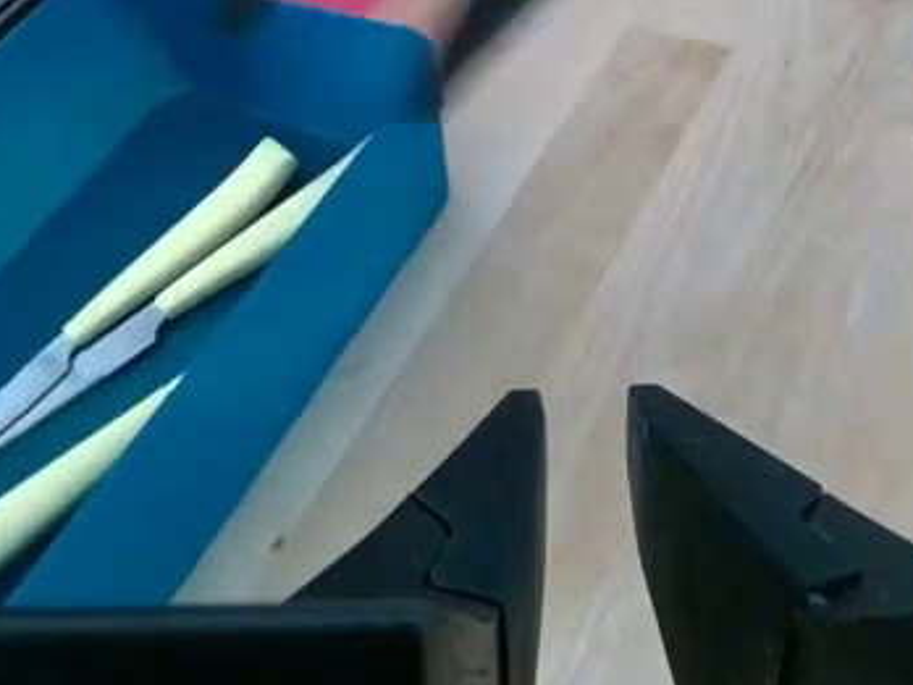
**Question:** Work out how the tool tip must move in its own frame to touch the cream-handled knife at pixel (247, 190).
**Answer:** 11.0 cm left / 3.1 cm down / 23.2 cm forward

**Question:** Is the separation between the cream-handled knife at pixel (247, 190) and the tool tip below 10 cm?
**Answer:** No

